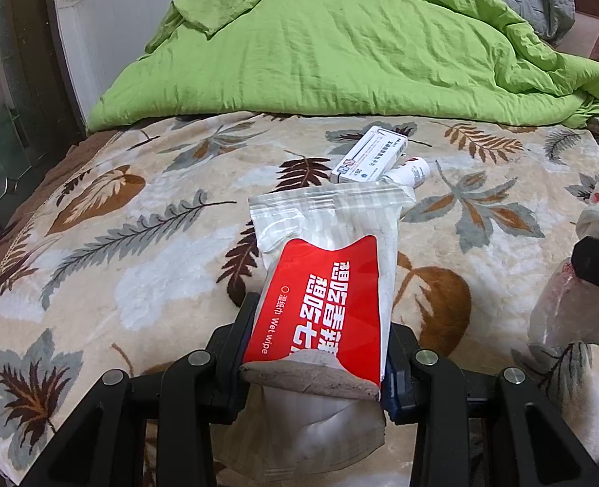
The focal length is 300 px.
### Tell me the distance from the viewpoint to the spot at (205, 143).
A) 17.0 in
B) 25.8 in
A)

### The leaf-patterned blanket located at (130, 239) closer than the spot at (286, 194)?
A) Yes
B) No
B)

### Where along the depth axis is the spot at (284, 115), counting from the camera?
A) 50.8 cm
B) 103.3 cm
A)

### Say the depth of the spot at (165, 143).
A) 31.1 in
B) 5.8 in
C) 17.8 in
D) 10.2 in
C)

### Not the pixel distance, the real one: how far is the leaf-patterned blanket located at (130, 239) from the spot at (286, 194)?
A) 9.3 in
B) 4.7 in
A)

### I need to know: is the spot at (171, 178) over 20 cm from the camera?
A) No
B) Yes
B)

